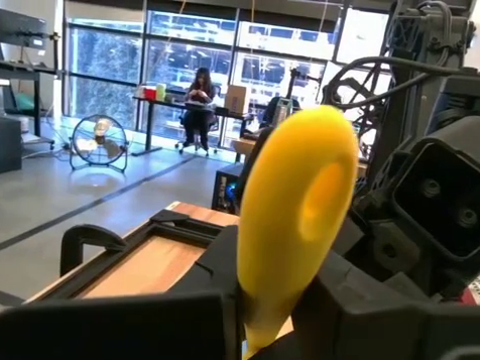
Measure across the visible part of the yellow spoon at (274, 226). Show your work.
Physical span ≈ 2.1 cm
Opposite edges: (239, 214), (330, 247)
Span in the image = sqrt((330 - 239)^2 + (247 - 214)^2) = 97 px
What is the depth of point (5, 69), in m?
3.406
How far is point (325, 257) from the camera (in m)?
0.074
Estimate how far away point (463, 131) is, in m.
0.136
